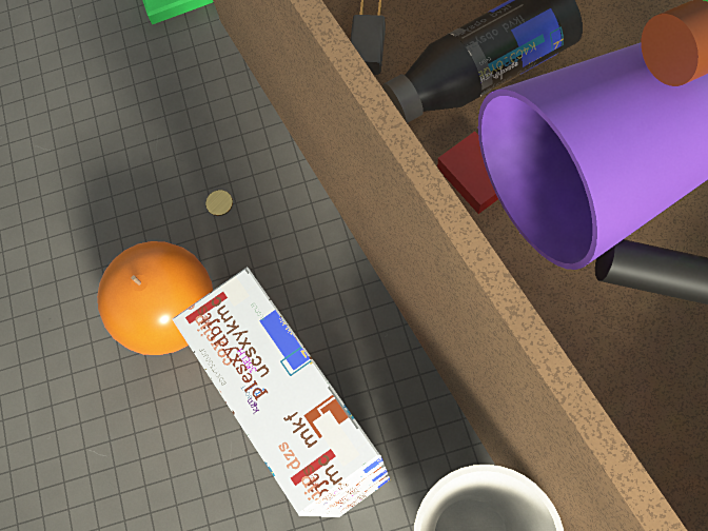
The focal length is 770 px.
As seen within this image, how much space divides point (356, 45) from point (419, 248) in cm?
25.0

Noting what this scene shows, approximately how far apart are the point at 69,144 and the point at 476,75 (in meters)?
0.289

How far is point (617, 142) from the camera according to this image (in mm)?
318

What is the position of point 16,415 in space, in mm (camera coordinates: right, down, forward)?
(-217, 96, 487)

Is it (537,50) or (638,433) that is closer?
(638,433)

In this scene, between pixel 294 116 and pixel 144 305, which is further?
pixel 294 116

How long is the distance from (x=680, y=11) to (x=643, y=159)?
0.193 ft

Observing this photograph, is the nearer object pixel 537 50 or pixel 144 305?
pixel 144 305

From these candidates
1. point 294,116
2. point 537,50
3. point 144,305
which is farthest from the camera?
point 537,50

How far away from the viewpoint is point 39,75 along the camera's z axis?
56.7cm

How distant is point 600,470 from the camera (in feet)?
0.824

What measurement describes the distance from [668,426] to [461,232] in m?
0.257

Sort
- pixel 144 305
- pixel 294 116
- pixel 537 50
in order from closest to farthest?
pixel 144 305 < pixel 294 116 < pixel 537 50

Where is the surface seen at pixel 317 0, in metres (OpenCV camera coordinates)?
(-0.015, -0.106, 0.308)

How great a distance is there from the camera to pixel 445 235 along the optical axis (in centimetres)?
27.7

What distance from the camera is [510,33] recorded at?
495 mm

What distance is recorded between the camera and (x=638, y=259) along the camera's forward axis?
363mm

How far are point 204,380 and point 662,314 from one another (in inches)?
11.23

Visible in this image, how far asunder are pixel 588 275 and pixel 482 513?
0.160 metres

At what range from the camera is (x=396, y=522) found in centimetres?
45.4

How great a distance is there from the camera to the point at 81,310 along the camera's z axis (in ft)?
1.663

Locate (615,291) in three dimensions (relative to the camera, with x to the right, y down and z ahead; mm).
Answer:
(161, 16, 485)

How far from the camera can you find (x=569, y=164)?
399mm
